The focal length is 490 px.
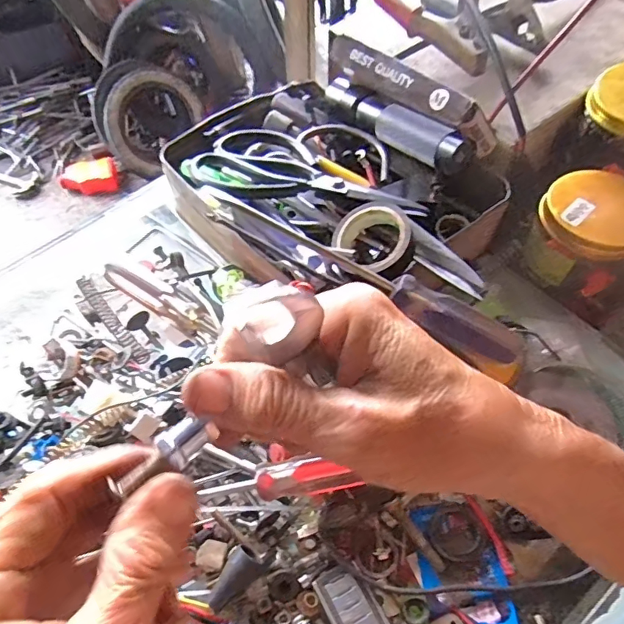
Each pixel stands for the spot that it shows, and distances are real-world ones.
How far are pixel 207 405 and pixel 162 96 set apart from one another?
224.1 centimetres

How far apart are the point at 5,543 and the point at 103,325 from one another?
291 mm

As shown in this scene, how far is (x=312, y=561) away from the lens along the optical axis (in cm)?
29.3

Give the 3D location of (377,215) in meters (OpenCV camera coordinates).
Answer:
(0.047, -0.066, 0.379)

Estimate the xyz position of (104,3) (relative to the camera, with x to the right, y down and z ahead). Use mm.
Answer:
(-771, -1104, 1969)

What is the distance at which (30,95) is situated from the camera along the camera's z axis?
2.272 metres

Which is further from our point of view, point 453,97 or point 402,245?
point 453,97

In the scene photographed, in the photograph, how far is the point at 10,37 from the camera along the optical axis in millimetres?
2220

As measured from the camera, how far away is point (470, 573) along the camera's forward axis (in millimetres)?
296

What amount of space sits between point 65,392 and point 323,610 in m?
0.254

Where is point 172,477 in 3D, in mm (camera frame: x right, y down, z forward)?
(-45, 53, 146)

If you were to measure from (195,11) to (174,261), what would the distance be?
2126 mm

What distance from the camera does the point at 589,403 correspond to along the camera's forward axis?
361mm

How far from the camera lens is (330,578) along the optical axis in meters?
0.286

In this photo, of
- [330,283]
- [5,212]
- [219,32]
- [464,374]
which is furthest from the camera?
[219,32]

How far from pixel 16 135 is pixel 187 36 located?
2.706 ft

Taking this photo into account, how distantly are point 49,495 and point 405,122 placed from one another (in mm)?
381

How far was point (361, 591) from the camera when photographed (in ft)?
0.925

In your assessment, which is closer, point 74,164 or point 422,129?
point 422,129

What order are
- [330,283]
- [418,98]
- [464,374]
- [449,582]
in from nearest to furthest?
[464,374] < [449,582] < [330,283] < [418,98]

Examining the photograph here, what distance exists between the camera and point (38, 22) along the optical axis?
7.259ft

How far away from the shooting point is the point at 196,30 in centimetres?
223.4
